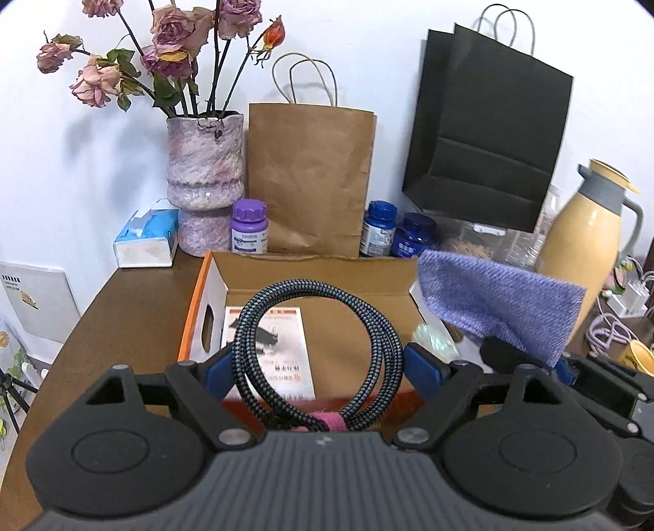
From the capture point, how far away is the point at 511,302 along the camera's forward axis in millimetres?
131

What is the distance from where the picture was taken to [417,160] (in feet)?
1.610

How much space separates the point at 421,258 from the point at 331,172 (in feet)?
1.151

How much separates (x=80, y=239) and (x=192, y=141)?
483 millimetres

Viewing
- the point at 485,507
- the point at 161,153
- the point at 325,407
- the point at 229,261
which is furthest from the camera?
the point at 161,153

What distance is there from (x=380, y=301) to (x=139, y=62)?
0.559 metres

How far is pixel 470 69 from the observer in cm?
35.8

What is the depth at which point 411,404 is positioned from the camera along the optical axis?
0.258 metres

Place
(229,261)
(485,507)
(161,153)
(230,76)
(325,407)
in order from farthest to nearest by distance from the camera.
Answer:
(161,153) → (230,76) → (229,261) → (325,407) → (485,507)

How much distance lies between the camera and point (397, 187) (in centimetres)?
57.3

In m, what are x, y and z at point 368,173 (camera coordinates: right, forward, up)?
(0.074, 0.498, 0.168)

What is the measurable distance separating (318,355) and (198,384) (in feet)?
0.952

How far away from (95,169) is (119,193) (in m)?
0.085

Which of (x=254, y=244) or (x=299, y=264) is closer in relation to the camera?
(x=299, y=264)

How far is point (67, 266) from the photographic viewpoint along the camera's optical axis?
622 millimetres

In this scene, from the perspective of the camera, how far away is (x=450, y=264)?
0.498 ft

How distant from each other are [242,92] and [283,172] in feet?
0.563

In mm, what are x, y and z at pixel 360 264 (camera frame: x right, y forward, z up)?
(51, 442, 12)

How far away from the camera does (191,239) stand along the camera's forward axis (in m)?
0.486

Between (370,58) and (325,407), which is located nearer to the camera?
(325,407)

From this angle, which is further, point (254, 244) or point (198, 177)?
point (254, 244)

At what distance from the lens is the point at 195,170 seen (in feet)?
1.336

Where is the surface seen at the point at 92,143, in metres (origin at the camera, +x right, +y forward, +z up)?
(-0.496, 0.467, 0.276)
